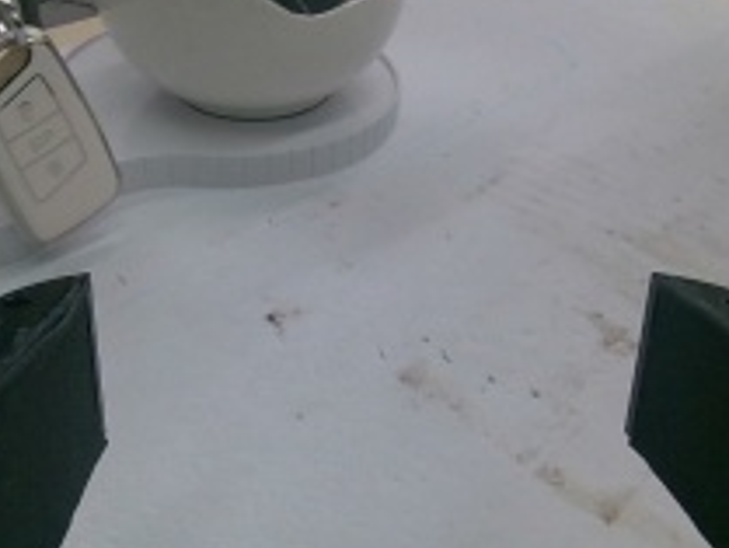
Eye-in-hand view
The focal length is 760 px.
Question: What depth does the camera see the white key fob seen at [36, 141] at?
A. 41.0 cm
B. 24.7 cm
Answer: B

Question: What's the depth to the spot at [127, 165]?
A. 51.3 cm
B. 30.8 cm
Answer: B

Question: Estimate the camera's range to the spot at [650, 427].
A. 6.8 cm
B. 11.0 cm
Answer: B

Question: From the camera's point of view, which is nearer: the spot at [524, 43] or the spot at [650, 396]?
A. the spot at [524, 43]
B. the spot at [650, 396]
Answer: B

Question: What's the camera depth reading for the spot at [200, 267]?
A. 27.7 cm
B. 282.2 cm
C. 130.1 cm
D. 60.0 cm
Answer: A

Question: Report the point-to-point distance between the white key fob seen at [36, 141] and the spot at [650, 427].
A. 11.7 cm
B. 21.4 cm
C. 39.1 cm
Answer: B

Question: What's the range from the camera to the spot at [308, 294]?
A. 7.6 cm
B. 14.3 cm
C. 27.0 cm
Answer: C

